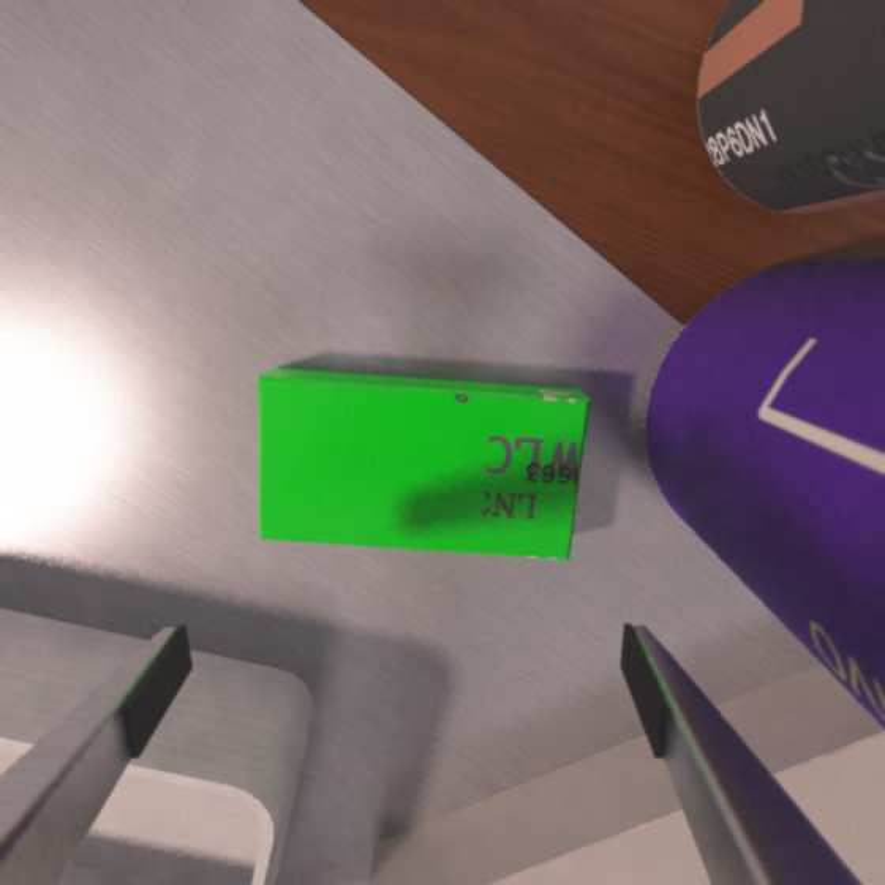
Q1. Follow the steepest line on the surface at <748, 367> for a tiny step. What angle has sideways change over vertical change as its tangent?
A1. ~0°

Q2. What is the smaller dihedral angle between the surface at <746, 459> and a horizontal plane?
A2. ~90°

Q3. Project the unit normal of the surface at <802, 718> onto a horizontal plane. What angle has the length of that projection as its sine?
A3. ~90°

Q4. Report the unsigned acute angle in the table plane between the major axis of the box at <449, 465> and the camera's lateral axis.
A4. ~4°

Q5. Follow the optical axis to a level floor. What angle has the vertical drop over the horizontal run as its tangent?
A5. ~75°

